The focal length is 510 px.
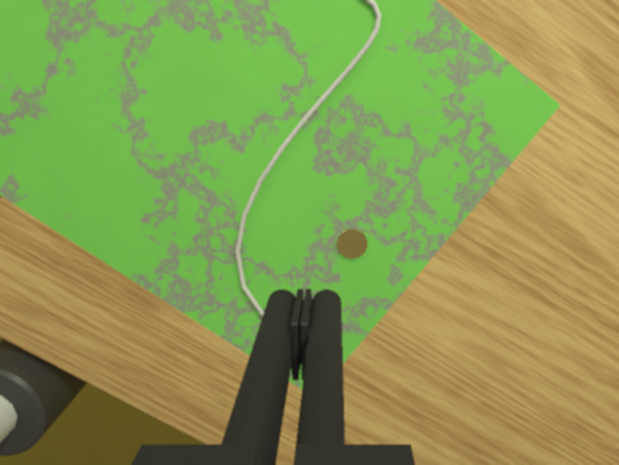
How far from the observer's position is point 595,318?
0.420 metres

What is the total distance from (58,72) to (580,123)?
1.291ft

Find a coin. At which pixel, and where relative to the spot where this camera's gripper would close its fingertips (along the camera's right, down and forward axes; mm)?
(352,243), offset (36, -18, 244)

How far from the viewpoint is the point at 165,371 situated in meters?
0.457

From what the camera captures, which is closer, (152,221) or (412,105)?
(412,105)

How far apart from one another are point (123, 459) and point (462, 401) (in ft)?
4.556

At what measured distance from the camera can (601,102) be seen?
37.2 centimetres

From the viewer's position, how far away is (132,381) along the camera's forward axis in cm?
46.2

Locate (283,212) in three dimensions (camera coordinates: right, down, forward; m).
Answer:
(-0.021, -0.016, 0.410)

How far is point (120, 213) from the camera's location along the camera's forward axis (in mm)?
418

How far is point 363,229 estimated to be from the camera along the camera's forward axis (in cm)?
41.0

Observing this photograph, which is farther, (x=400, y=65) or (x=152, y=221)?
(x=152, y=221)

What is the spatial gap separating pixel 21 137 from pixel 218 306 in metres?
0.201

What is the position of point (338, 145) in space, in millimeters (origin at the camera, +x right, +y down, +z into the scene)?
(22, -67, 392)

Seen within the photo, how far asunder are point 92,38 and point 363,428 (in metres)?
0.389

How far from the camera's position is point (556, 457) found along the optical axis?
1.510 ft

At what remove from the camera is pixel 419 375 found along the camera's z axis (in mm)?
444
